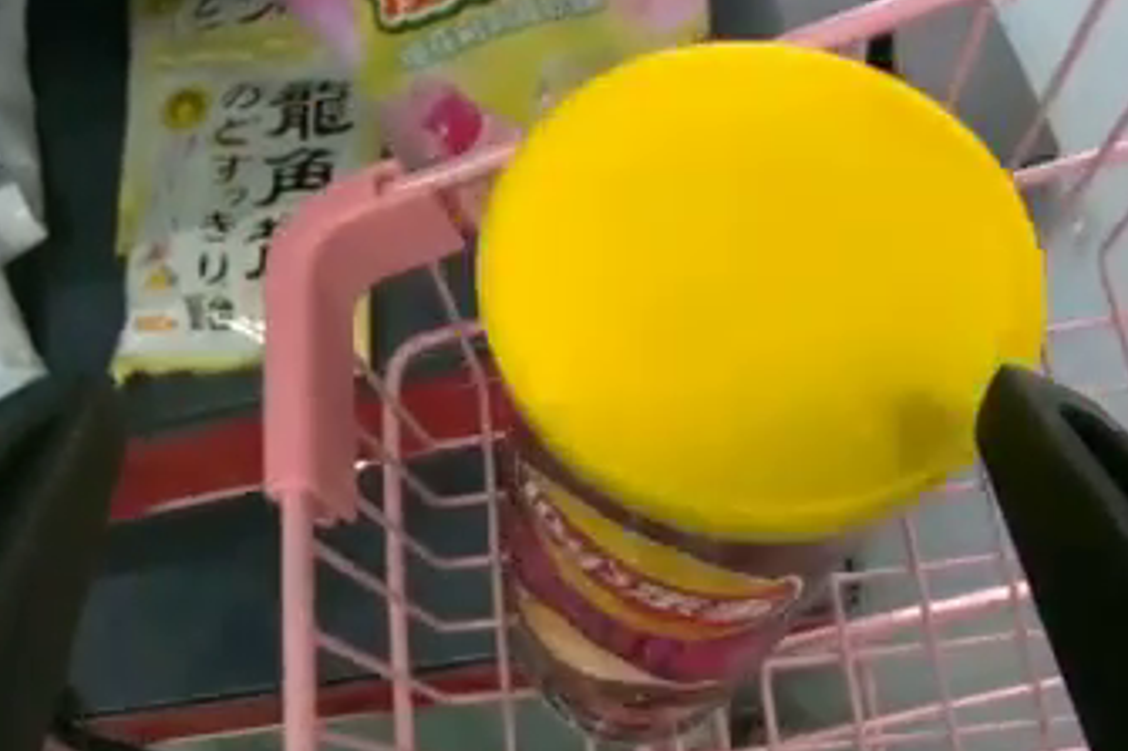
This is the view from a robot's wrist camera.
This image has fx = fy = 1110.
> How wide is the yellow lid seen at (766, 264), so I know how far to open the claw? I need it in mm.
61
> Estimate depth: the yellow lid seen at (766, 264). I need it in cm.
12.5
